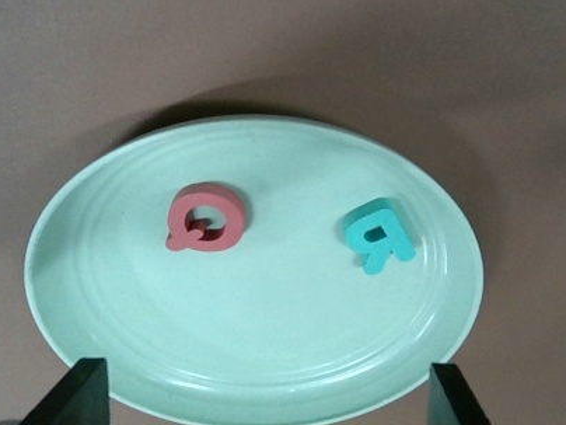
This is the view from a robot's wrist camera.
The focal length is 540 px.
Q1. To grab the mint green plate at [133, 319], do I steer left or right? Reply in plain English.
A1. Left, as far as I can tell.

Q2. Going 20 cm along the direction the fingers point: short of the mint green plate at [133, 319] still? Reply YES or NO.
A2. NO

